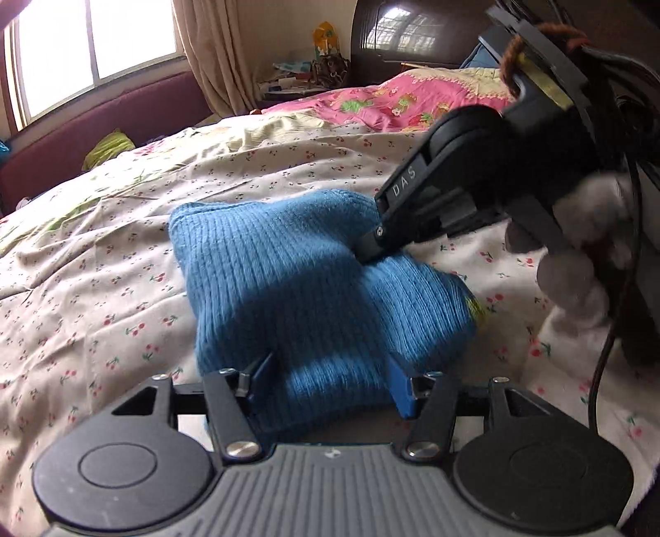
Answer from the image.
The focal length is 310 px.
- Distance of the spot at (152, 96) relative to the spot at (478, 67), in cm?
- 187.5 cm
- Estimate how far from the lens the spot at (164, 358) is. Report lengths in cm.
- 19.5 cm
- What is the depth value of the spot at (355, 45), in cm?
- 114.1 cm
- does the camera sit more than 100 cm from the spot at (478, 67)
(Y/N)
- N
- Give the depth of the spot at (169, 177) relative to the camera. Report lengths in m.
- 0.487 m
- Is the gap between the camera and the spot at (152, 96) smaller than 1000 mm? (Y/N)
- N
